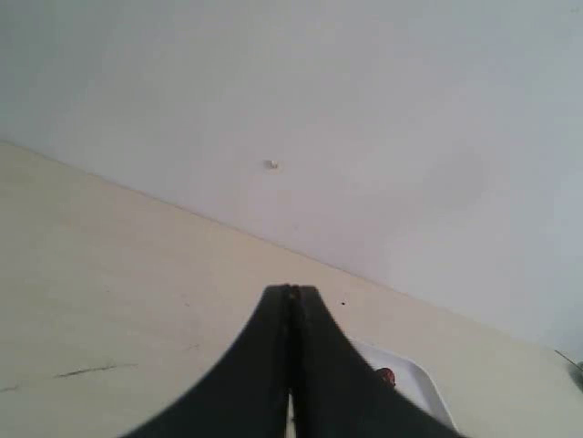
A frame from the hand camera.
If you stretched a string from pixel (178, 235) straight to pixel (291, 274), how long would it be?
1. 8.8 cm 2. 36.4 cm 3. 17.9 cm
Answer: 3
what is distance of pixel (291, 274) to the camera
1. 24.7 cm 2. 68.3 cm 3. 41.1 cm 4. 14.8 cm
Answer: 2
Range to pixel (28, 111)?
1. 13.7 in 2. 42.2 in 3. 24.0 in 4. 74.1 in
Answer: 3
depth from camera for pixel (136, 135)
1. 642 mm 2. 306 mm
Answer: 1
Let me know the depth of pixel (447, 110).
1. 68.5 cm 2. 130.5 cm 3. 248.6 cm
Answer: 1
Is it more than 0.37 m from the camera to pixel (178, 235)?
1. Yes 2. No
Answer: 1
